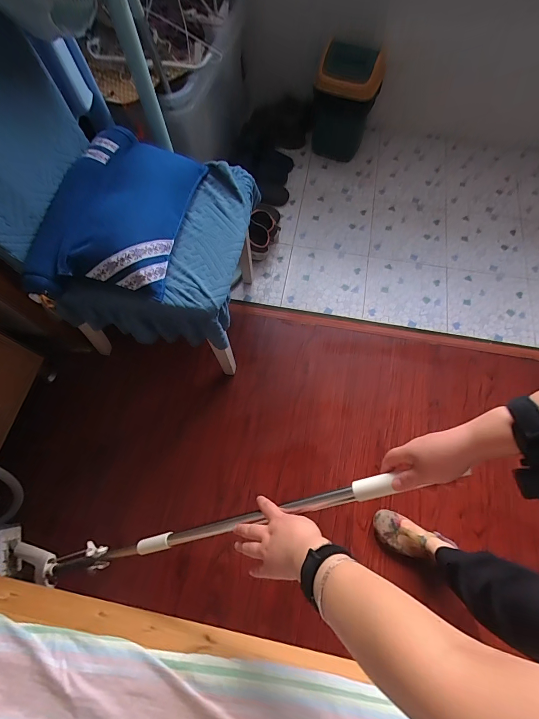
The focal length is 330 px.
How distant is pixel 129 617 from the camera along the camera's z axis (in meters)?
0.62

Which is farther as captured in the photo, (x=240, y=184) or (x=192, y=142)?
(x=192, y=142)

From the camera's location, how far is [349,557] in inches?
14.39

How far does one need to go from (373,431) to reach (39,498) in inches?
45.46

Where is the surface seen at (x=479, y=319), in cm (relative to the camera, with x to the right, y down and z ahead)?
(77.6, -14.7, 124.0)

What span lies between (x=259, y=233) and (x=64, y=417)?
996 millimetres

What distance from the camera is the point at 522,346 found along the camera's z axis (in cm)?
121.0

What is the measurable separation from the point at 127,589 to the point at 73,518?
429 millimetres

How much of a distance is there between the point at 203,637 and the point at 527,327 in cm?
139.7

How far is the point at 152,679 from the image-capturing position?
1.685 feet

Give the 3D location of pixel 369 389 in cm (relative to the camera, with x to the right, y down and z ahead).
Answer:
(34.1, 10.1, 113.9)

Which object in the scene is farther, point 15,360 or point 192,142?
point 192,142

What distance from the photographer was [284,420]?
110.9 cm

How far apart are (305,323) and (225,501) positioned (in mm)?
657

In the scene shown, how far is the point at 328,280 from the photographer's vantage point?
1.32 m

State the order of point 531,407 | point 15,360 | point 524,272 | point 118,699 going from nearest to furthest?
point 531,407 < point 118,699 < point 15,360 < point 524,272

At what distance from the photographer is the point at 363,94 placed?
1.25 m

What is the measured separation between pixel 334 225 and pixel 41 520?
5.142 feet

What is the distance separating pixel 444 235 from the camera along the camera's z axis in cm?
139.3

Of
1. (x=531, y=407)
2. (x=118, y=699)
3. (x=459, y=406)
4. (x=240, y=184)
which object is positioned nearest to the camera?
(x=531, y=407)

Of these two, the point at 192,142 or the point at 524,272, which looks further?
the point at 524,272

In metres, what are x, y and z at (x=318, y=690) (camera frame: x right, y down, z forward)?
(0.075, 0.502, 0.508)

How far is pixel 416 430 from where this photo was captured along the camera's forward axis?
1.09m
